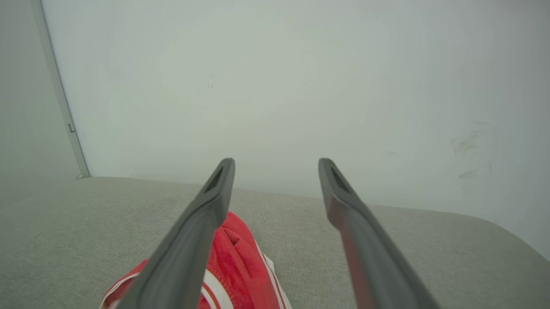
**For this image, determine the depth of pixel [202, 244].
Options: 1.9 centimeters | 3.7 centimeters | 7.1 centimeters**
7.1 centimeters

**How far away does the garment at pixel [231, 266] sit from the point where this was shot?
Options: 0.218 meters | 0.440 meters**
0.218 meters

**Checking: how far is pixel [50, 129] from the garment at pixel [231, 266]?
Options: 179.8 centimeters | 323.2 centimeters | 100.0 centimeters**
100.0 centimeters

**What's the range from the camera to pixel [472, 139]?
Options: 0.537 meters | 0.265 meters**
0.537 meters

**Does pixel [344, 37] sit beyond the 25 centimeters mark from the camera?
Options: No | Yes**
Yes

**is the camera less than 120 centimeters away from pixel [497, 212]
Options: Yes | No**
Yes

